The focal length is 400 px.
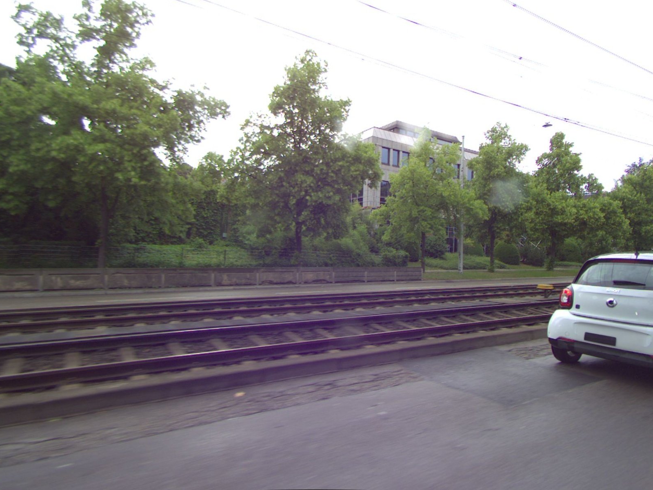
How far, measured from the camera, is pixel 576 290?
450cm

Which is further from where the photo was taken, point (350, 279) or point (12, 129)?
point (350, 279)

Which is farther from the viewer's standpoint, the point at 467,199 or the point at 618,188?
the point at 618,188

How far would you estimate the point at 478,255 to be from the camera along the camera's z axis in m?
40.1

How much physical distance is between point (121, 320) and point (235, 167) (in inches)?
584

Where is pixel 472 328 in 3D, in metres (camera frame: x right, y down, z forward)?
(2.68, 1.47, 7.45)

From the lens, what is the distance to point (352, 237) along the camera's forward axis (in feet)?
102

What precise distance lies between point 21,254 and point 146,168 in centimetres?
1010

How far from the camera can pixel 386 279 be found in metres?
22.6

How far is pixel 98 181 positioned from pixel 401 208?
17855 mm

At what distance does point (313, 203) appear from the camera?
66.5 ft

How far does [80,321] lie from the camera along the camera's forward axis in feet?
23.9

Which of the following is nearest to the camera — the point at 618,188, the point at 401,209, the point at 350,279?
the point at 350,279

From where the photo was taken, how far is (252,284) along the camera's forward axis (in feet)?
60.4

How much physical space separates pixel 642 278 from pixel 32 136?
19.1 meters

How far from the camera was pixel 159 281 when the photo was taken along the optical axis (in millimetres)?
16770

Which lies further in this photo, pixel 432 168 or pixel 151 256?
pixel 432 168

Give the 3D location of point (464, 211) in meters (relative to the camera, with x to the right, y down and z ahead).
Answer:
(10.96, -2.54, 32.32)

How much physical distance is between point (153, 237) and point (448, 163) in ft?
66.1

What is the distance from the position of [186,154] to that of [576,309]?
17.9m

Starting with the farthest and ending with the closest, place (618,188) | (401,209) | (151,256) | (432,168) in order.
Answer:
(618,188) → (432,168) → (401,209) → (151,256)

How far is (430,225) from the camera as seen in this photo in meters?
27.2

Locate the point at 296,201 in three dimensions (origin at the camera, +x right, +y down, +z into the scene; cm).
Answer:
(-168, -229, 2231)
